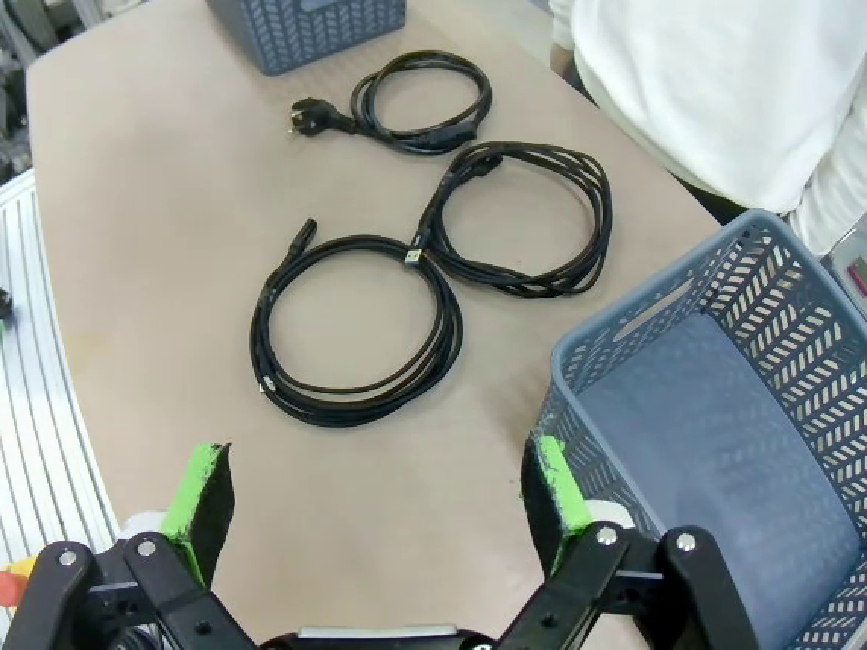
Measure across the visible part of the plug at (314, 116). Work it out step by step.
Real size: about 5.3 cm
Opposite edges: (290, 118), (342, 114)
Size in the image = sqrt((342 - 290)^2 + (118 - 114)^2) = 52 px
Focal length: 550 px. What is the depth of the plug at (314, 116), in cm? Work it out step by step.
Distance from the camera = focal length * real size / size in the image = 550 * 5.3 / 52 = 56.1 cm
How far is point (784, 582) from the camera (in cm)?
29.8
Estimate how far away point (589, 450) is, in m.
0.278
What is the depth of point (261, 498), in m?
0.377
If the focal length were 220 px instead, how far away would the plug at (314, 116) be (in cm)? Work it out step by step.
Distance from the camera = focal length * real size / size in the image = 220 * 5.3 / 52 = 22.4 cm
